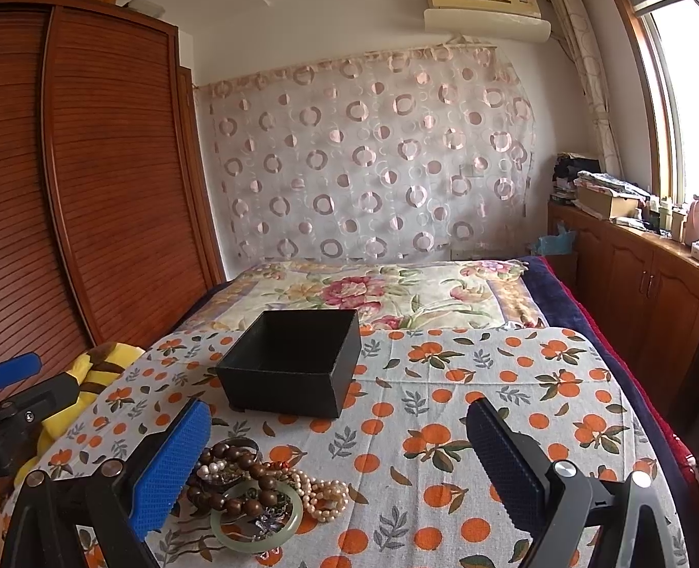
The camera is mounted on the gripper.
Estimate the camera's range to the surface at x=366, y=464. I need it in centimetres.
about 23.1 centimetres
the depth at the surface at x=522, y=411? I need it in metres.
about 0.255 metres
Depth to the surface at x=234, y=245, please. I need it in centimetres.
about 236.4 centimetres
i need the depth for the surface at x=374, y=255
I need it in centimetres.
about 224.9 centimetres
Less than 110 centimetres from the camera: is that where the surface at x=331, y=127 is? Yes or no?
no
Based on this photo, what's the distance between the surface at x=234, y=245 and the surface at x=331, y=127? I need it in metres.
about 1.161 metres
